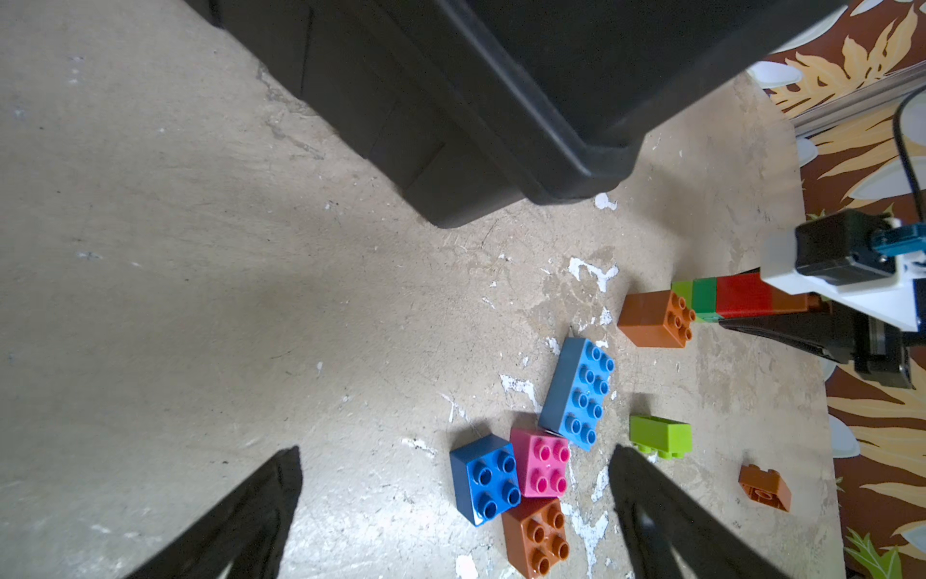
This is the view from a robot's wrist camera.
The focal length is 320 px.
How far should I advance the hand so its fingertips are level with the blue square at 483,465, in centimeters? 5.2 centimeters
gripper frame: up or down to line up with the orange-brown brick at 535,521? Down
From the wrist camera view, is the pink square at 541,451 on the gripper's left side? No
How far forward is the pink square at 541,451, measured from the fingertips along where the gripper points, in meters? 0.069 meters
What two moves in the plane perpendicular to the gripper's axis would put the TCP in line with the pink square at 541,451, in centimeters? Right by 4.9 centimeters / down by 8.4 centimeters
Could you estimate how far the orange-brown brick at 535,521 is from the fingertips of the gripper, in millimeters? 128 millimeters
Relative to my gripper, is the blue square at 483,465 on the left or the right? Right
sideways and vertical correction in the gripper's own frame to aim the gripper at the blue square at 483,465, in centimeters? Right by 1.3 centimeters / down by 7.2 centimeters
